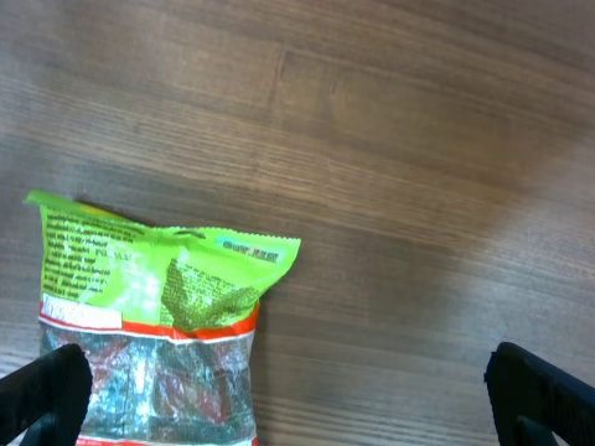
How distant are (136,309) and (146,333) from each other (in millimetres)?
15

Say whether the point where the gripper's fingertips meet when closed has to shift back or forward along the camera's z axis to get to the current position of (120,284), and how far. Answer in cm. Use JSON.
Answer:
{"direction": "forward", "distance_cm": 11.4}

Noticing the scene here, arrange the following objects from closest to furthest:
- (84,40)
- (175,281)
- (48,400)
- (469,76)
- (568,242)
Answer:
(48,400) → (175,281) → (84,40) → (469,76) → (568,242)

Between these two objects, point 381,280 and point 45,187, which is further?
point 381,280

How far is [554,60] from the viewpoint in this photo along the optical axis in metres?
0.300

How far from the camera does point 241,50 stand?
256 millimetres

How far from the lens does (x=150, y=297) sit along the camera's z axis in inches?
8.25

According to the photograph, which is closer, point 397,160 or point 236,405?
point 236,405

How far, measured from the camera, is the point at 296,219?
26.7 centimetres

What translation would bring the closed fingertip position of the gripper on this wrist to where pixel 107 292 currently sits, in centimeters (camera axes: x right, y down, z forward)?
(-9.8, 0.3, 11.4)

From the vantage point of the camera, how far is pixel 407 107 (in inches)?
10.99

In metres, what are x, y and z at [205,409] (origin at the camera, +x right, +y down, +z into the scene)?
(-0.053, 0.107, 0.228)

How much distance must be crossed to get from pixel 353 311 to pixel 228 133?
0.145m

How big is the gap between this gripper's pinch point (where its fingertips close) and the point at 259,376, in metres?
0.185

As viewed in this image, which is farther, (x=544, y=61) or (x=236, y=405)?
(x=544, y=61)

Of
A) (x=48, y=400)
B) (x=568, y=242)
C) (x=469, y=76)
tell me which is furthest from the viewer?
(x=568, y=242)

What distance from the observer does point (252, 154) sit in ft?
0.851

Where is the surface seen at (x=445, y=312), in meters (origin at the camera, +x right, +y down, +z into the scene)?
(0.106, 0.065, 0.290)

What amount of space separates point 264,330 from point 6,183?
18.0cm

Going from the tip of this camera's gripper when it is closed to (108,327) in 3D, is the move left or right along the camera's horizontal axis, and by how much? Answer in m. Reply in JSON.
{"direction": "left", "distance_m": 0.099}

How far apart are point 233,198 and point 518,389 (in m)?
0.201

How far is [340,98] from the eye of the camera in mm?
270

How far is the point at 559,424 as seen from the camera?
7.2 cm

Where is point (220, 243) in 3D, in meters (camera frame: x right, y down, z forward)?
(-0.043, 0.011, 0.224)

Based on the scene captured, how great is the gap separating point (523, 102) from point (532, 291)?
14.1cm

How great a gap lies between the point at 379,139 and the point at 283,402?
0.621 feet

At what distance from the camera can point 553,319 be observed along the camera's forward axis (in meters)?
0.308
